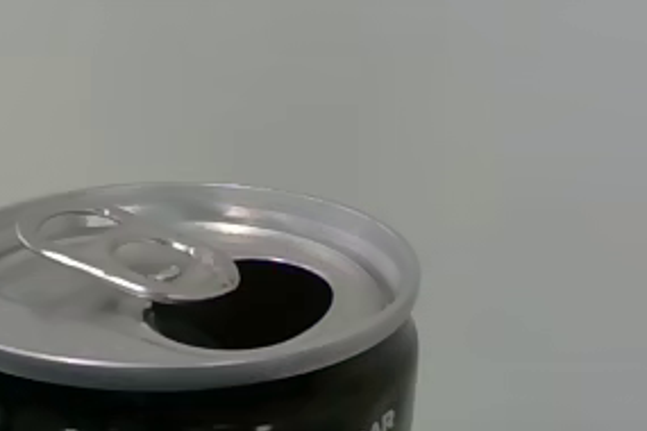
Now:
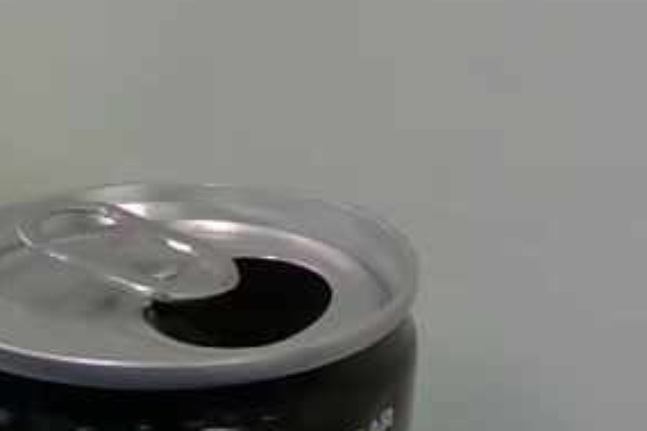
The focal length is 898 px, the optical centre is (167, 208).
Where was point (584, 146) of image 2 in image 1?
[557, 351]
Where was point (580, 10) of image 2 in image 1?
[536, 248]
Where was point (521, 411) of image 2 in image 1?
out of view
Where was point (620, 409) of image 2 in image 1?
out of view
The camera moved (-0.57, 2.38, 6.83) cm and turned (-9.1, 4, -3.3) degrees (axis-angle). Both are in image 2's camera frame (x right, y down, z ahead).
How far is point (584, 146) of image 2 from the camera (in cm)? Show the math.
Match in image 1: (557, 351)
Lens distortion: small
With the camera's turn undone = (557, 351) rotated by (9.1, -4, 3.3) degrees = (475, 225)
Parallax in x = 475 - 584 = -109 px
Pixels from centre = 475 - 167 = 308 px
Depth = (focal length * move right - pixels from centre * move ahead) / parallax = (898 * (-0.57) - 308 * 6.83) / (-109) = (-511.86 - 2103.64) / (-109) = -2615.5 / (-109) = 24.0 cm
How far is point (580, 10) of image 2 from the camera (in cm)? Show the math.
Match in image 1: (536, 248)
Lens distortion: small
With the camera's turn undone = (536, 248) rotated by (9.1, -4, 3.3) degrees = (467, 125)
Parallax in y = 125 - 10 = 115 px
Pixels from centre = 125 - 208 = -83 px
Depth = (focal length * move down - pixels from centre * move ahead) / parallax = (898 * 2.38 - (-83) * 6.83) / 115 = (2137.24 - (-566.89)) / 115 = 2704.13 / 115 = 23.5 cm
